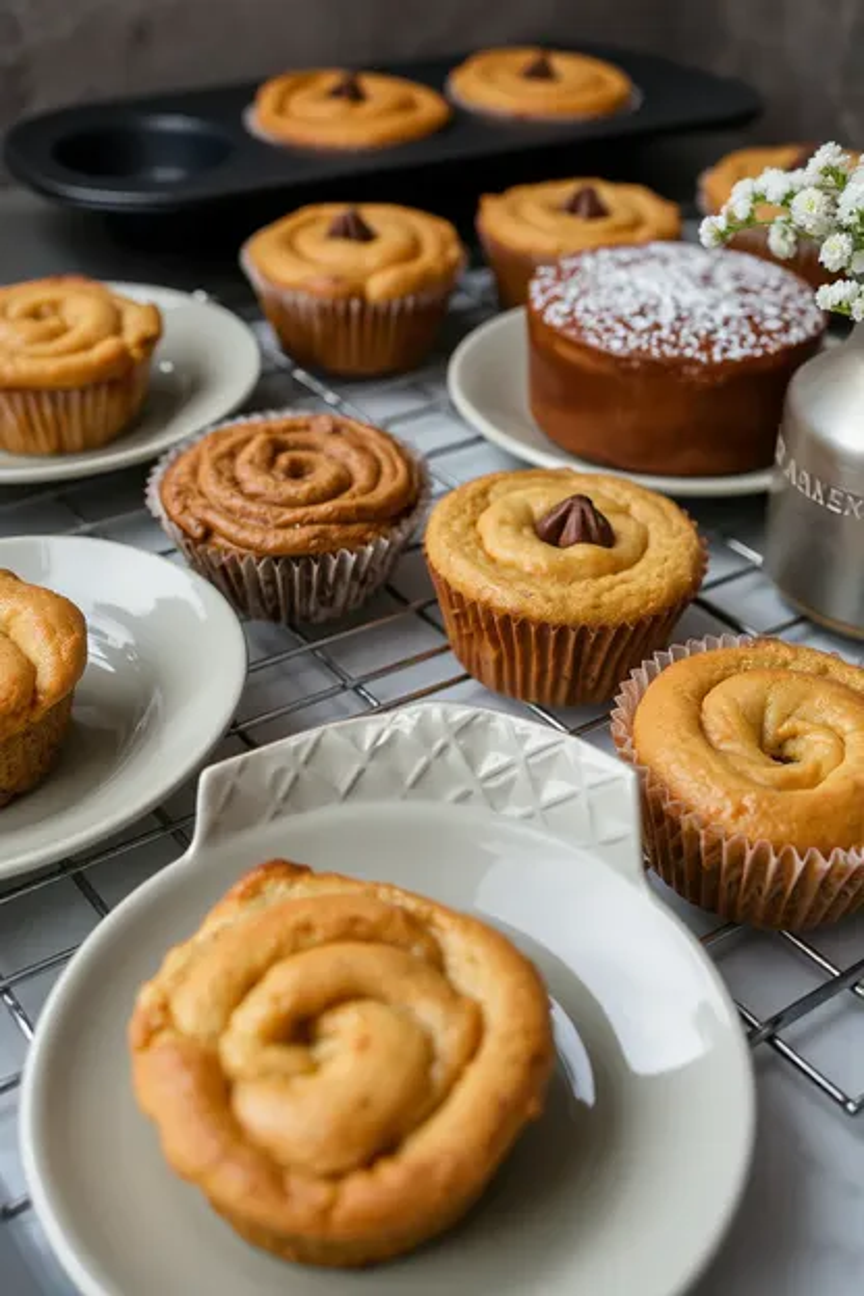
Input: Could a parallel gripper set to 9.5cm close around the white paper muffin liner @ x=291, y=572?
Output: Yes
Input: Could you tell me the width of the cake with powdered sugar @ x=667, y=356? A rough figure will do.
Output: Maybe 8cm.
Input: Compute the norm of the vector from the cake with powdered sugar @ x=667, y=356 to the white ceramic plate @ x=514, y=422. A rough figure will do.
Output: Looks like 7cm.
Input: Tell me the width of the golden brown muffin @ x=341, y=1064 in the real world. A rough figure will do.
Output: It's about 7cm across.
Input: Farther one, the cake with powdered sugar @ x=667, y=356 or the golden brown muffin @ x=341, y=1064?
Output: The cake with powdered sugar, I'd say.
